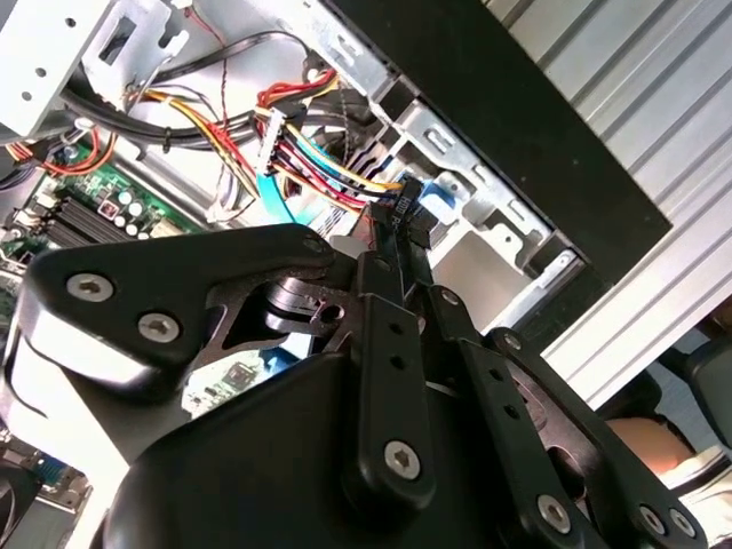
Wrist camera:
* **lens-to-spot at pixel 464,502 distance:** 2.8 inches
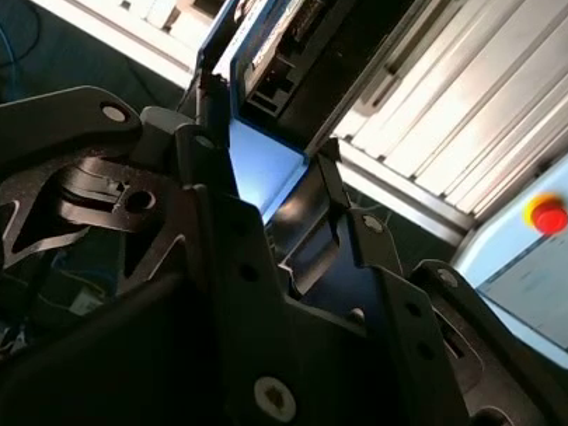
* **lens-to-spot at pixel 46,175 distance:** 3.6 inches
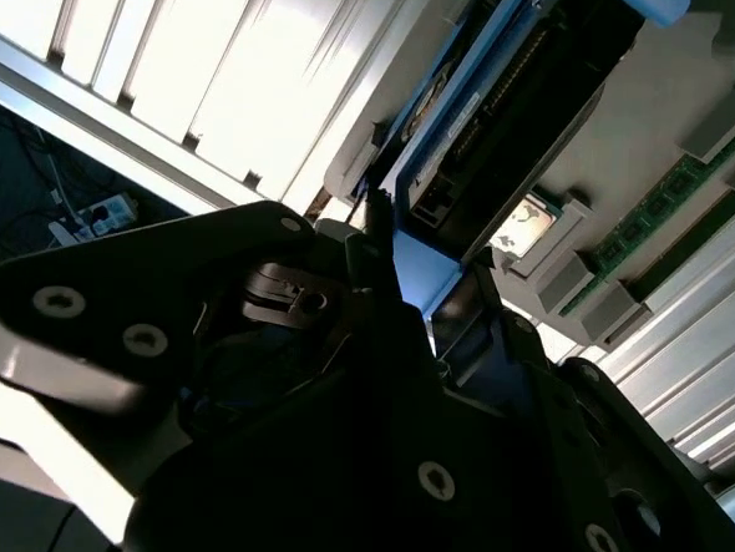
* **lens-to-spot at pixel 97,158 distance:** 11.2 inches
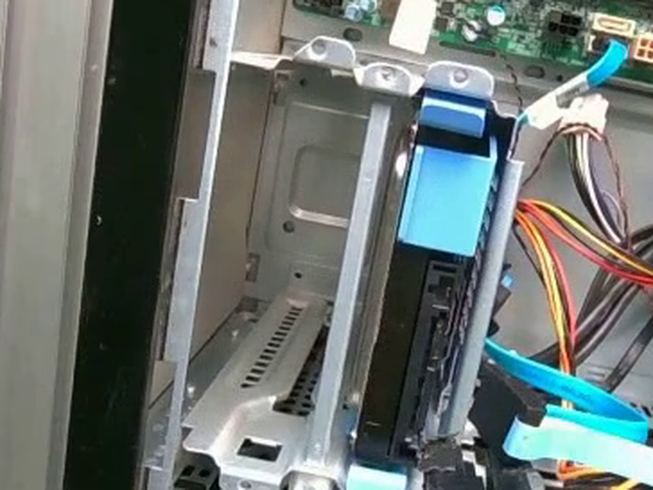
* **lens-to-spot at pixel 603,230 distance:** 11.6 inches
